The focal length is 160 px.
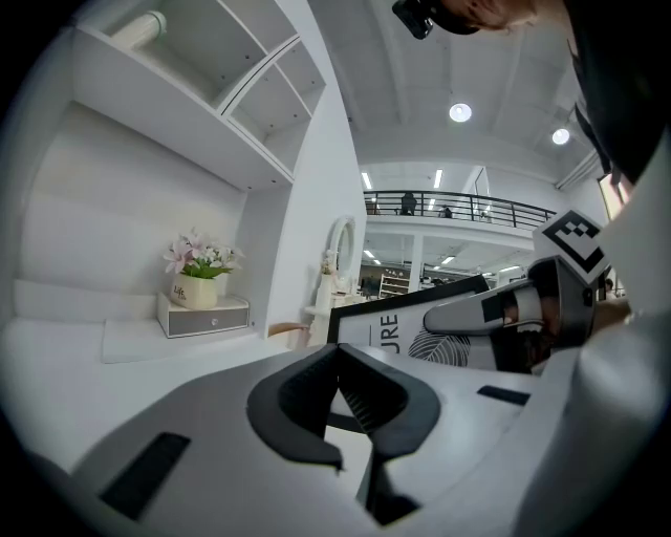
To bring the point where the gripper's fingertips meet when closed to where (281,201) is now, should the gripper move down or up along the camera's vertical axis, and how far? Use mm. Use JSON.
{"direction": "up", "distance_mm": 269}

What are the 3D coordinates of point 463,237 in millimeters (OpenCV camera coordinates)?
(3011, -729, 3022)

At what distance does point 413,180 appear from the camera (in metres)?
4.35

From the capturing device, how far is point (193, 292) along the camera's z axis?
11.79 inches

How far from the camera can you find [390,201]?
159.48 inches

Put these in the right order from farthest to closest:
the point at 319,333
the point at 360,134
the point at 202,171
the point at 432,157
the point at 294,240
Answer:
the point at 360,134 > the point at 432,157 > the point at 319,333 > the point at 294,240 > the point at 202,171

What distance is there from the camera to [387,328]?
0.17 meters

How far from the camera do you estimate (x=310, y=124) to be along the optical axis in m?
0.48

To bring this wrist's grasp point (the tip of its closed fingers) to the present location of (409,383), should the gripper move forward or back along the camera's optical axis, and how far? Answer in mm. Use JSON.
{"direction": "back", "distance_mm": 53}

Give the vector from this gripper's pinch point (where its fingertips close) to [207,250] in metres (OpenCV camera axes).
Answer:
(-0.292, -0.096, 0.192)

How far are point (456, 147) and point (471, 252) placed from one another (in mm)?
3071

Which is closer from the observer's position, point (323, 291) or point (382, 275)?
point (323, 291)

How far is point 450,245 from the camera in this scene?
3.82 meters

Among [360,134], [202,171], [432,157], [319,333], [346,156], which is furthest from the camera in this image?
[360,134]

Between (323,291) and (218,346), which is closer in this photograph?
(218,346)

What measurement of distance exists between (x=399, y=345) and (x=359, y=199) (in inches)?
79.07

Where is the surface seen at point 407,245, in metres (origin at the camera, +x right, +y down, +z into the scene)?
(2.176, -0.682, 4.390)

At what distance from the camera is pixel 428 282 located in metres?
3.35

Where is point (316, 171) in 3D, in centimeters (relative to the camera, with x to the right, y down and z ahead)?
(-11.5, -65.7, 96.6)

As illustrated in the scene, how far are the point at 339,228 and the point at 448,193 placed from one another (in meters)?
4.11

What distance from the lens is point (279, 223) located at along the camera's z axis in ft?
1.52

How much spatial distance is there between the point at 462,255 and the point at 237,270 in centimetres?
564.4

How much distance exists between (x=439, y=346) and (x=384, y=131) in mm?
5648

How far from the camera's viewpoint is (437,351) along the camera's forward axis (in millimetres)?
126

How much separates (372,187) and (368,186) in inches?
5.80

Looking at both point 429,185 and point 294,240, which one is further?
point 429,185

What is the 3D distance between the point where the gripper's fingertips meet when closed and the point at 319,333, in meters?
0.93
